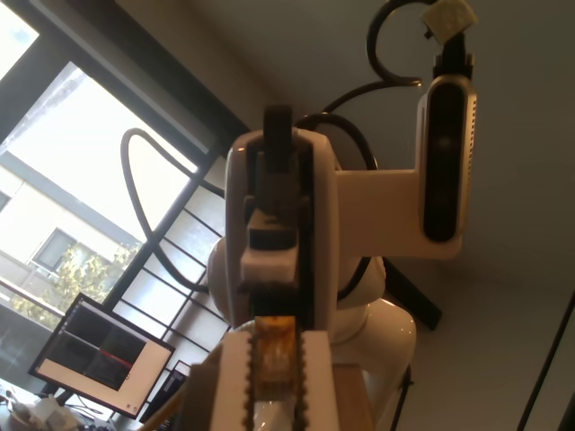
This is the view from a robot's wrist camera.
**Estimate depth: pixel (x=461, y=317). Answer in feet. Answer in a sentence.**
The depth is 12.4 ft.

**Estimate depth: pixel (x=64, y=337). Answer in feet. Answer in a sentence.**
The depth is 6.6 ft.

**Estimate depth: pixel (x=512, y=374). Answer in feet. Answer in a sentence.**
The depth is 10.5 ft.

**Estimate depth: pixel (x=80, y=301). Answer in feet. Answer in a sentence.**
The depth is 6.8 ft.

**Estimate depth: pixel (x=443, y=306). Answer in feet. Answer in a sentence.**
The depth is 13.1 ft.

**Estimate depth: pixel (x=191, y=62). Answer in feet. Answer in a sentence.**
The depth is 9.5 ft.

